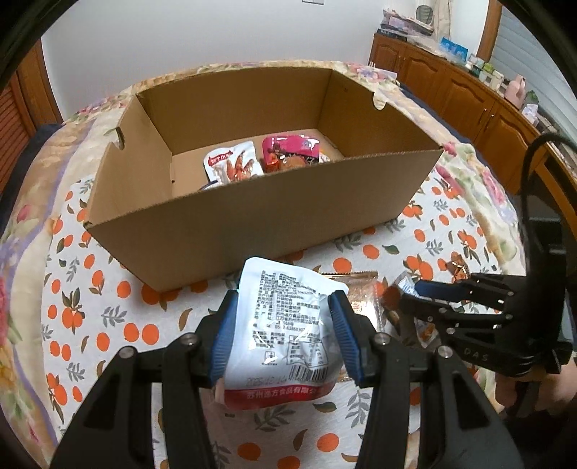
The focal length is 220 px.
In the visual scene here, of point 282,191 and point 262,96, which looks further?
point 262,96

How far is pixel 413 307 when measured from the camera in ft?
0.555

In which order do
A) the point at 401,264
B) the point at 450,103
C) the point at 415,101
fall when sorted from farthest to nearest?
the point at 450,103, the point at 415,101, the point at 401,264

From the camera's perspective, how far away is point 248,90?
0.896 ft

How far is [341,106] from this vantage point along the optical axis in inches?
11.72

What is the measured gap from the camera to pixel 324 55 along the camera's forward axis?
4.295 feet

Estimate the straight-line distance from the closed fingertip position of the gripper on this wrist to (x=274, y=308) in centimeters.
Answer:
2.3

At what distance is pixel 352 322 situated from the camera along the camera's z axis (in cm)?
8.7

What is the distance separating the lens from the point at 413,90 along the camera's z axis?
114.0 centimetres

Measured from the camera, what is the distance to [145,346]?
16.6 cm

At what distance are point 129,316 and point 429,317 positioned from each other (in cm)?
28.4

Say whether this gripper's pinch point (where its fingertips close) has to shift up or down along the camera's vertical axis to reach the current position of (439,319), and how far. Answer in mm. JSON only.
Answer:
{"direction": "down", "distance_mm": 27}

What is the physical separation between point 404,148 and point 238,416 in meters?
0.329

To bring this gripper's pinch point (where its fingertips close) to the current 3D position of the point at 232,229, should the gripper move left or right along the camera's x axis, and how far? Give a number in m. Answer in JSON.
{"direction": "left", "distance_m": 0.037}

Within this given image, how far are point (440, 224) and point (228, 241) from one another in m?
0.308

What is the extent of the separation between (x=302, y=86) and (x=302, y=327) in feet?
1.141

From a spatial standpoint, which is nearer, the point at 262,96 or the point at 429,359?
the point at 429,359

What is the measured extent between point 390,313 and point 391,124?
0.222 metres

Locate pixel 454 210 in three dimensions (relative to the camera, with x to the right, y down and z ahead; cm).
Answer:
(29.6, -5.1, 30.7)

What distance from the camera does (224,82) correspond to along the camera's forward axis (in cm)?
24.8

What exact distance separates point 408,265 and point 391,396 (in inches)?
9.04

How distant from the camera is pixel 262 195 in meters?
0.131

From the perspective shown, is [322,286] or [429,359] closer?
[429,359]

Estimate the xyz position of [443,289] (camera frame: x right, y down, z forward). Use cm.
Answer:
(15.7, 5.0, 17.8)

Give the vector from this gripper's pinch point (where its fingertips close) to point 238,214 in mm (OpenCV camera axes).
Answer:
(-30, -51, 8)

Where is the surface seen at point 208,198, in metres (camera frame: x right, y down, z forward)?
(-0.043, -0.023, 0.115)

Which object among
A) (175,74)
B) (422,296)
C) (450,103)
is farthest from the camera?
(450,103)
